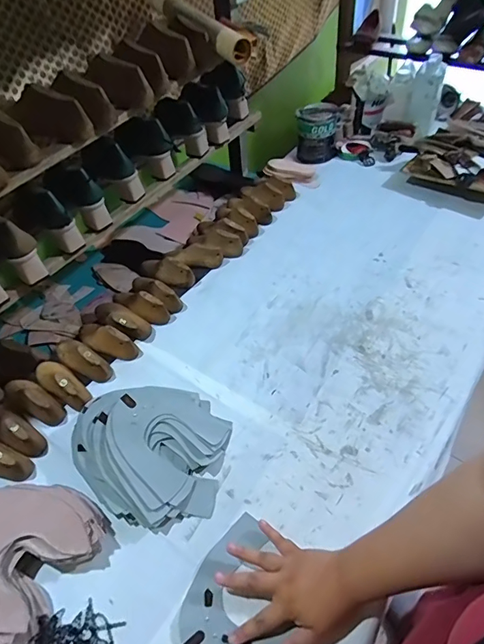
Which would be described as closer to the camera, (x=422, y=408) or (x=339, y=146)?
(x=422, y=408)

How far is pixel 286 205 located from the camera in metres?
1.132

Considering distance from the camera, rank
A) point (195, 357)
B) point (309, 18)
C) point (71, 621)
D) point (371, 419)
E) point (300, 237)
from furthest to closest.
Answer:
point (309, 18)
point (300, 237)
point (195, 357)
point (371, 419)
point (71, 621)

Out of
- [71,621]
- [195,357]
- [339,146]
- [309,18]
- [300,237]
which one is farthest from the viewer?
[309,18]

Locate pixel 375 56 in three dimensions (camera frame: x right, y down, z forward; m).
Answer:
(0.511, -1.019, 1.648)

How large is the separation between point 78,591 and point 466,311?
2.648 feet

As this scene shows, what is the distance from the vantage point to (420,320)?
837 mm

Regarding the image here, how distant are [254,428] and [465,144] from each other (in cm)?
92.7

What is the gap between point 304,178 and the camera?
119.1 centimetres

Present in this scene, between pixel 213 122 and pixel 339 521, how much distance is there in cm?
99.2

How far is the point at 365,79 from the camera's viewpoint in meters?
1.258

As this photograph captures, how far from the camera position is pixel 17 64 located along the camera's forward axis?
1.006m

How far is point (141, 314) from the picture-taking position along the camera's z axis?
2.895 ft

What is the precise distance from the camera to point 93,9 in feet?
3.620

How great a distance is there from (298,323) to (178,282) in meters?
0.282

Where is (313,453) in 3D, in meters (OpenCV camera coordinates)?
(0.113, 0.210, 0.683)

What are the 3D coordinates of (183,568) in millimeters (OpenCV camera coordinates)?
(-81, 336, 586)

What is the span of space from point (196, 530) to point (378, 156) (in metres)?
1.099

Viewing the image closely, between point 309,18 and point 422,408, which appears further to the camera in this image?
point 309,18

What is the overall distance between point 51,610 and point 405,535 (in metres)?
0.464

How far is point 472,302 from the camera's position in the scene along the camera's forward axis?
0.854 metres

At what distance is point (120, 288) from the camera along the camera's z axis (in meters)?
1.170
